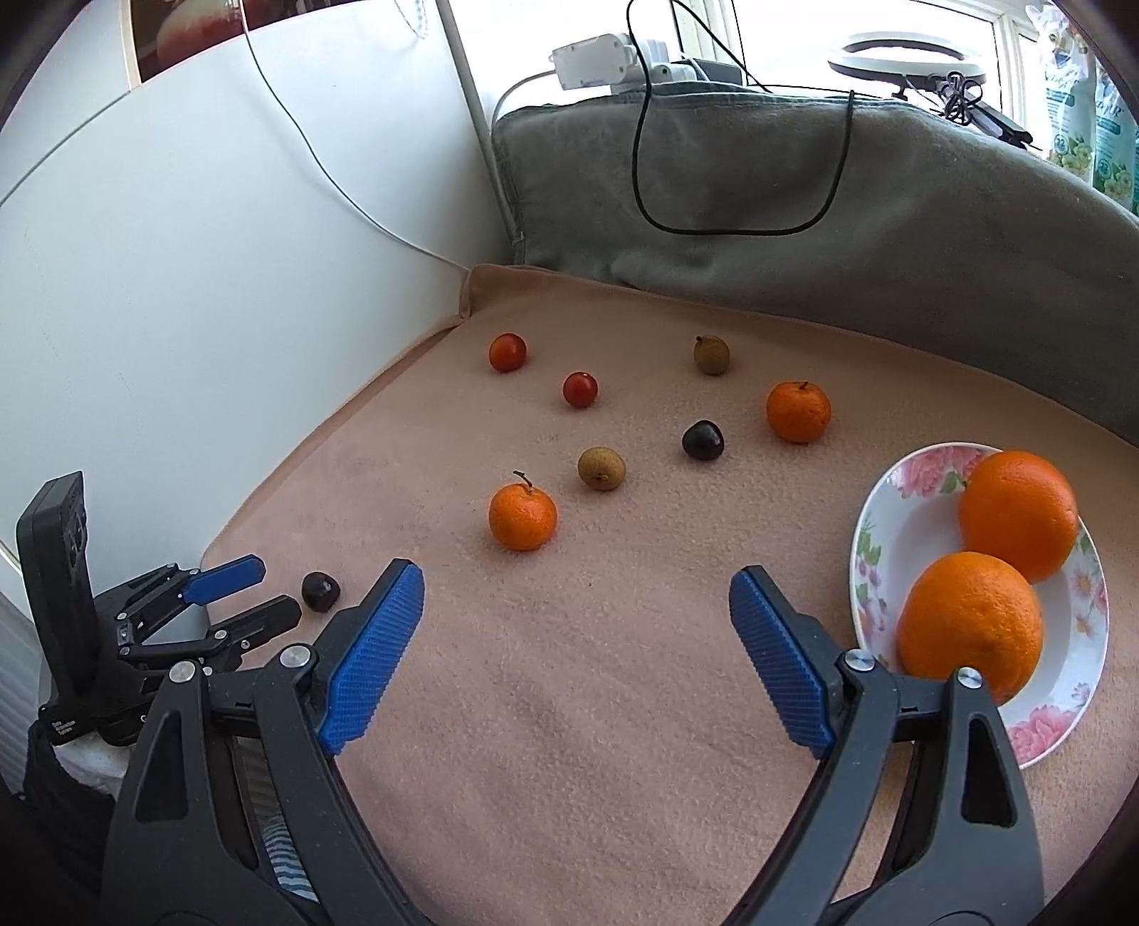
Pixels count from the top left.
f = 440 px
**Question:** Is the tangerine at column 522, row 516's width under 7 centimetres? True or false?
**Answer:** True.

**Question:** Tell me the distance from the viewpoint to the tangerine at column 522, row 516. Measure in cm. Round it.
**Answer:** 22 centimetres.

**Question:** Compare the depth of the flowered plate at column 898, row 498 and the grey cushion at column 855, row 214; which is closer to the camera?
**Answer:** The flowered plate.

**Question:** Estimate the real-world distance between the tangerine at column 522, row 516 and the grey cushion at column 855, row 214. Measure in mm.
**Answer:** 289 millimetres.

